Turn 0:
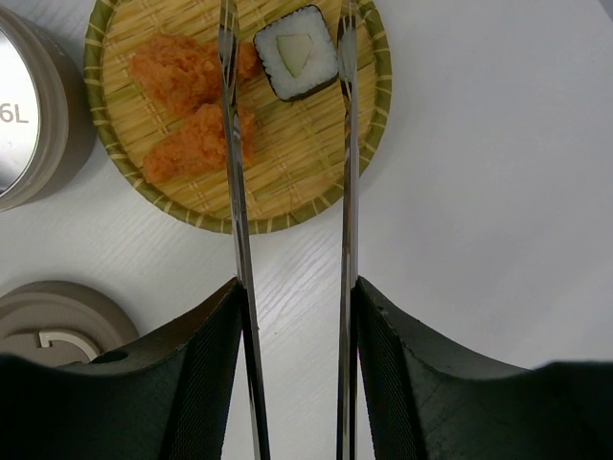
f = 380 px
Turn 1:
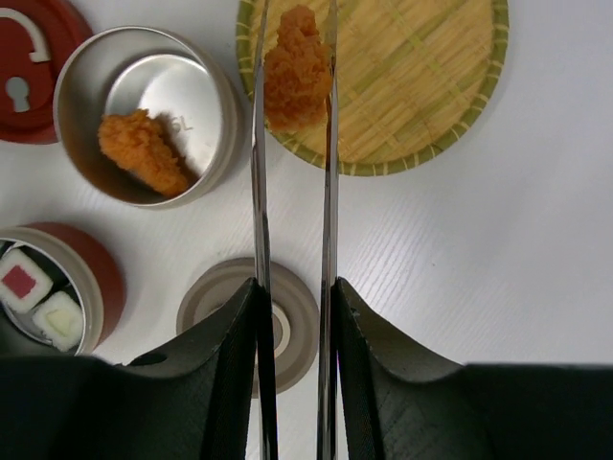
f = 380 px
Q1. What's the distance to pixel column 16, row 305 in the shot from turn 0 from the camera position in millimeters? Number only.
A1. 247

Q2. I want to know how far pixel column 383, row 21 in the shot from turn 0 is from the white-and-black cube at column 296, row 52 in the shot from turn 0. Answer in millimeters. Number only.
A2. 68

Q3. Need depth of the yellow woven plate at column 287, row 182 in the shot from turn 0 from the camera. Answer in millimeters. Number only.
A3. 240

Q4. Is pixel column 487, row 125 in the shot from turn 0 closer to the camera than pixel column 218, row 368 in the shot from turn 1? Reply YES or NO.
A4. NO.

